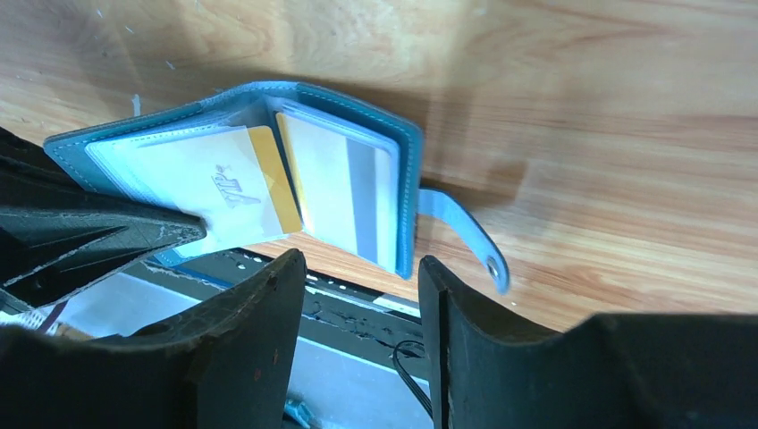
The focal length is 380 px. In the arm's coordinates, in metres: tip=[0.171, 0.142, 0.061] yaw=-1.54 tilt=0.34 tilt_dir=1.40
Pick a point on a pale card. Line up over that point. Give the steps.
Pale card: pixel (343, 183)
Spot straight below the gripper: (384, 206)
Gap right in the picture ≈ -0.020 m
Gap up in the picture ≈ 0.007 m
Picture right, in the arm's axes = (cos(yaw), sin(yaw)) = (cos(-1.54), sin(-1.54)) = (0.031, -1.000)
Picture up, in the arm's axes = (-sin(yaw), cos(yaw)) = (1.000, 0.031)
Move = gap right * picture right + gap up * picture up = -0.020 * (0.031, -1.000) + 0.007 * (1.000, 0.031) = (0.006, 0.020) m
Target = tip + move = (0.171, 0.142) + (0.006, 0.020) = (0.177, 0.162) m
Length of the move = sqrt(0.006^2 + 0.020^2) = 0.021 m
Lined up to begin with (within 0.02 m)? 0.021 >= 0.02, so no
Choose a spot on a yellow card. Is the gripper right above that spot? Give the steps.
Yellow card: pixel (273, 183)
Spot straight below the gripper: (384, 206)
Gap right in the picture ≈ -0.057 m
Gap up in the picture ≈ -0.003 m
Picture right, in the arm's axes = (cos(yaw), sin(yaw)) = (cos(-1.54), sin(-1.54)) = (0.031, -1.000)
Picture up, in the arm's axes = (-sin(yaw), cos(yaw)) = (1.000, 0.031)
Move = gap right * picture right + gap up * picture up = -0.057 * (0.031, -1.000) + (-0.003) * (1.000, 0.031) = (-0.005, 0.057) m
Target = tip + move = (0.171, 0.142) + (-0.005, 0.057) = (0.166, 0.199) m
Length of the move = sqrt((-0.005)^2 + 0.057^2) = 0.057 m
Lined up (within 0.02 m)? 0.057 >= 0.02, so no
